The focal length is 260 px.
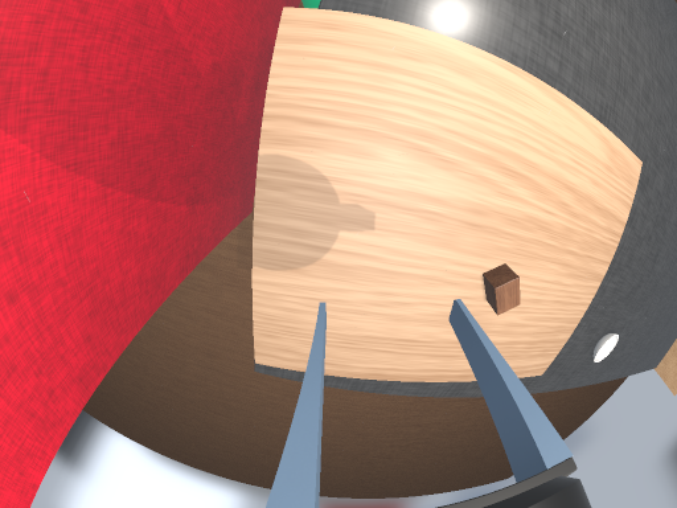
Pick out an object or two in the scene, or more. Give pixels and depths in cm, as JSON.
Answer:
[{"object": "block", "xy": [501, 289], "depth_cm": 25.6}, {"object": "bowl", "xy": [606, 348], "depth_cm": 36.0}]

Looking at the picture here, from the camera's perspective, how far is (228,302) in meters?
1.204

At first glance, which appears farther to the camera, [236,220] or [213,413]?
[213,413]

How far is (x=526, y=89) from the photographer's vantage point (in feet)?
0.629

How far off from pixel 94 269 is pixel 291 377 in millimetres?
327

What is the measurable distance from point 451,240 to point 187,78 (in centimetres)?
47.2

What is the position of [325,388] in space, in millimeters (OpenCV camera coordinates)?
(-77, 821, 1473)

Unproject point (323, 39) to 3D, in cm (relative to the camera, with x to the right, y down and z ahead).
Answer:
(-1.4, -19.7, 18.6)

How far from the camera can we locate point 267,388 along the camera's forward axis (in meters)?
1.499

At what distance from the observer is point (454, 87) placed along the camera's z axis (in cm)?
20.1

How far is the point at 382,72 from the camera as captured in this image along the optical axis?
20.0 cm

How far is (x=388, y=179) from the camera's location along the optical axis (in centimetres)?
24.4

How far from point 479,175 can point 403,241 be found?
10.8cm

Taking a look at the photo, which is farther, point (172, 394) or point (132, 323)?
point (172, 394)

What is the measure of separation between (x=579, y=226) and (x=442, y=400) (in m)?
1.718

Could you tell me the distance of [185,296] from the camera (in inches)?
47.34

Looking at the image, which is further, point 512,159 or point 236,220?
point 236,220

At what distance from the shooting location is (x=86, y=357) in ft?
0.733
